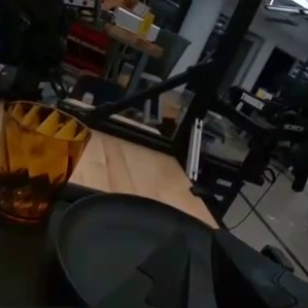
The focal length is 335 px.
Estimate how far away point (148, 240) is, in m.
0.442
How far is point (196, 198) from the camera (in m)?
0.657
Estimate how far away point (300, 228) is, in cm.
324.8
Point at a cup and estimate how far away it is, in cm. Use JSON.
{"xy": [38, 159], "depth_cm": 33.4}
